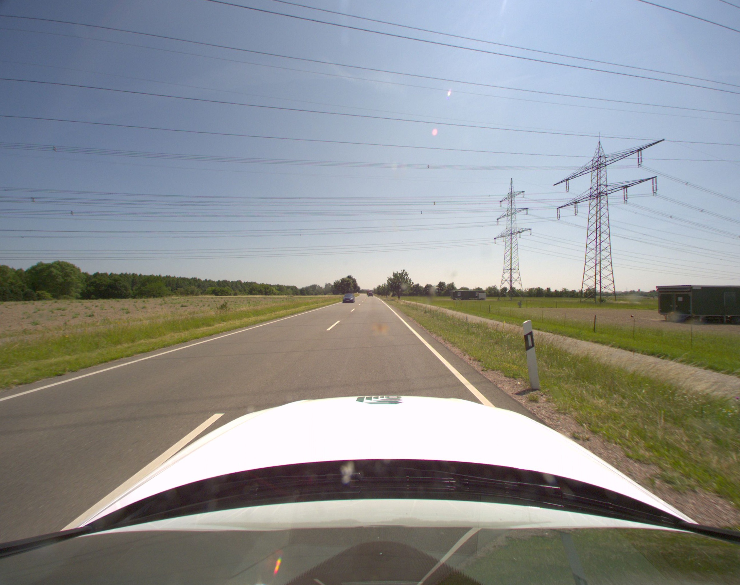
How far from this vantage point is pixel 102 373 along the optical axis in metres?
5.45

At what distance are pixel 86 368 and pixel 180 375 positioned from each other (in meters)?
2.59

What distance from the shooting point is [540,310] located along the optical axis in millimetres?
39448

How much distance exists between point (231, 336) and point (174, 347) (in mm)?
2148

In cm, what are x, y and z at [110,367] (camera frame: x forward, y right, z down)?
(587, -563, 161)

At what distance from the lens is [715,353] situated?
11193 mm

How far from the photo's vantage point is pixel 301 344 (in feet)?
27.7

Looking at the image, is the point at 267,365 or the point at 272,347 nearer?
the point at 267,365

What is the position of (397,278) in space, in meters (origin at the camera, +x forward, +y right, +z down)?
(57.74, 4.71, -2.51)

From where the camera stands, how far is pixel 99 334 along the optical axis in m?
9.81

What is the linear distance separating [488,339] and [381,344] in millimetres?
3725

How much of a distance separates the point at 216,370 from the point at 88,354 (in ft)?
14.6

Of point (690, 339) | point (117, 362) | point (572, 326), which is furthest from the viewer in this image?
point (572, 326)

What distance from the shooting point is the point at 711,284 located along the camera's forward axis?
2559cm

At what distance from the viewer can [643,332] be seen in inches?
658

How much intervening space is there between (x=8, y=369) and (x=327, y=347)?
6.72 meters

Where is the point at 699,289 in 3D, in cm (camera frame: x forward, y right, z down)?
(2533, 2971, -15)

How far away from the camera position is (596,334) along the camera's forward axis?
52.9 feet

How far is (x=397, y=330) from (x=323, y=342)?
3.61m

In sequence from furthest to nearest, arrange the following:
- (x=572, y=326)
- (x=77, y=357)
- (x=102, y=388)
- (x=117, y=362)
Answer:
1. (x=572, y=326)
2. (x=77, y=357)
3. (x=117, y=362)
4. (x=102, y=388)

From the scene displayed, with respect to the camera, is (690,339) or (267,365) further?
(690,339)

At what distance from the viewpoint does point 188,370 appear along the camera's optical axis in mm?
5663

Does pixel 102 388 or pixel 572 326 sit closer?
pixel 102 388
